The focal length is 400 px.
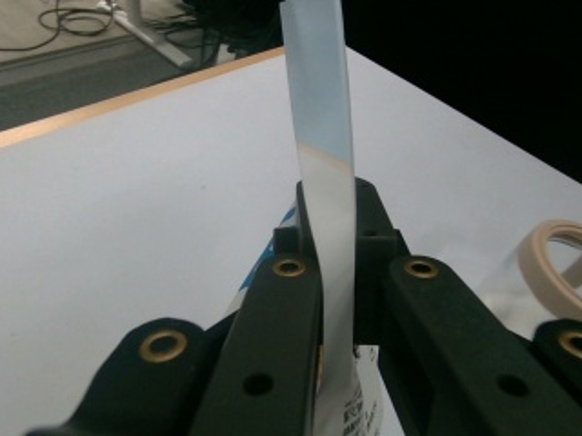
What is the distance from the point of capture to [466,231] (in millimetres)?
365

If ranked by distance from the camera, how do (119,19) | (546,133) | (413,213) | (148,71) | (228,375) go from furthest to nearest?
1. (119,19)
2. (148,71)
3. (546,133)
4. (413,213)
5. (228,375)

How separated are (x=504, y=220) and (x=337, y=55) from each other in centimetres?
36.4

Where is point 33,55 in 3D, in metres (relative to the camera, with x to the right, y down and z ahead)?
(-0.997, -0.632, 1.559)

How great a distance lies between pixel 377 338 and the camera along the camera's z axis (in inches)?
3.39

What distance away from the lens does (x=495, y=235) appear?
1.212 feet

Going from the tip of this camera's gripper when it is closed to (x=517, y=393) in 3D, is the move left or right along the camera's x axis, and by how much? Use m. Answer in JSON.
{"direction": "right", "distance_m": 0.022}

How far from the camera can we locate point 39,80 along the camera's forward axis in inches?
57.60

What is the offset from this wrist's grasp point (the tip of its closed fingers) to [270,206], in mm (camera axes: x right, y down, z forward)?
(-26, -5, 231)

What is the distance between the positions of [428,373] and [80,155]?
0.347 m

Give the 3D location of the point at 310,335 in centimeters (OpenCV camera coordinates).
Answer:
(0.3, 1.8, 6.2)

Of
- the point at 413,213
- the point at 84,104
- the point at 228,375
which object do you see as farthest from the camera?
the point at 84,104

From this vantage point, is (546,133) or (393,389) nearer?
(393,389)

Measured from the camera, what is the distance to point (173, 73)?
5.490 feet

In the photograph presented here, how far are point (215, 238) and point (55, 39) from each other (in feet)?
5.925

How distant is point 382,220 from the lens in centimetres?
9.5

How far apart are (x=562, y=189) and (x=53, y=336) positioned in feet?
1.674

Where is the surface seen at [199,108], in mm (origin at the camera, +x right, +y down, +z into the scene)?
(-94, -114, 412)

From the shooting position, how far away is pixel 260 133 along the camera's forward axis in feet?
1.322

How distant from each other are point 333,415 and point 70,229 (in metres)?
0.261

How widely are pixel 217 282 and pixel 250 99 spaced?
0.240m

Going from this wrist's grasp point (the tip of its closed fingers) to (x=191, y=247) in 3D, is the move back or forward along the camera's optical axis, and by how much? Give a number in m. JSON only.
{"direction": "forward", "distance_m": 0.187}

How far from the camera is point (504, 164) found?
455 mm

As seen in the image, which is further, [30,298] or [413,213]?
[413,213]

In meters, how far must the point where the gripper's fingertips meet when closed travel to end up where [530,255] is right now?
0.184

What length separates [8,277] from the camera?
25.4 cm

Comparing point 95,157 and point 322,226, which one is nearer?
point 322,226
